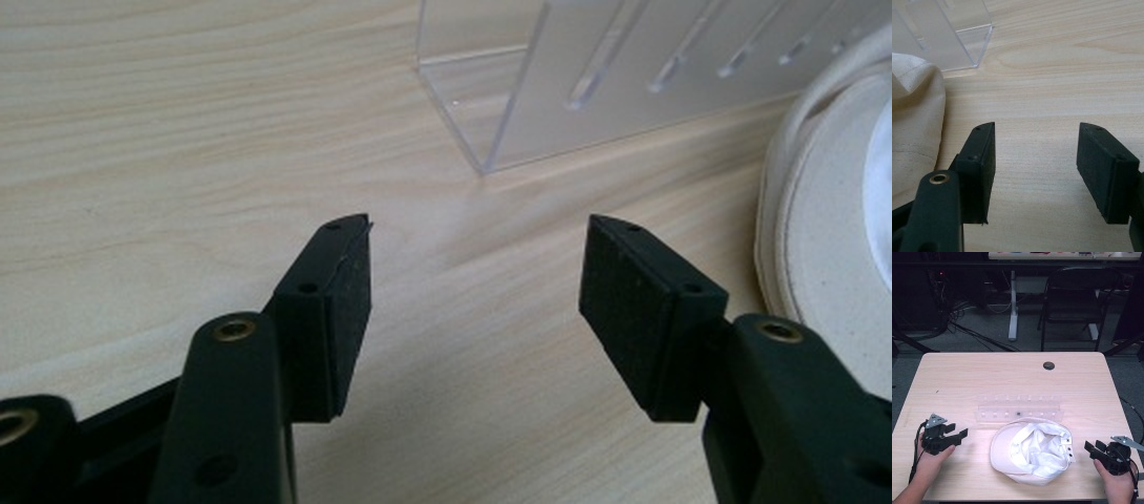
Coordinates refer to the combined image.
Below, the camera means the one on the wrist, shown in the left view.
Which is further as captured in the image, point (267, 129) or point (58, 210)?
point (267, 129)

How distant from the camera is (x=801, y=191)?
0.495ft

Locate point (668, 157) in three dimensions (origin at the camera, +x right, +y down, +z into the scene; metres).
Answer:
(0.096, -0.041, 0.198)

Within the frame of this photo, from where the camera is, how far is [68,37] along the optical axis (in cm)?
17.4

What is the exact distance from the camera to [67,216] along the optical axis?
137mm

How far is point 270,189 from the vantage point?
155mm

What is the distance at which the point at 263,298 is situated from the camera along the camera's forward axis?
13.5 centimetres

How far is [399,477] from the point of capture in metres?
0.117

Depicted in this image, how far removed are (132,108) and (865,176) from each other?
0.273m

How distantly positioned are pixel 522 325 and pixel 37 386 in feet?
0.425

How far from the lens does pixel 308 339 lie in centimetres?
7.2

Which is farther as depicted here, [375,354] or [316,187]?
[316,187]

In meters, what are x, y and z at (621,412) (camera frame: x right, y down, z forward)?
(0.052, 0.048, 0.136)

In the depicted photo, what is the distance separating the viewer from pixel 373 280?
14.4 cm

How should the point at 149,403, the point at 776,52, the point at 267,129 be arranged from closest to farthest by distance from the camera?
the point at 149,403
the point at 267,129
the point at 776,52

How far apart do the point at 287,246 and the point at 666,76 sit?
14.8 cm

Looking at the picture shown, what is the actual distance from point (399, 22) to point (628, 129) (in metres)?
0.115
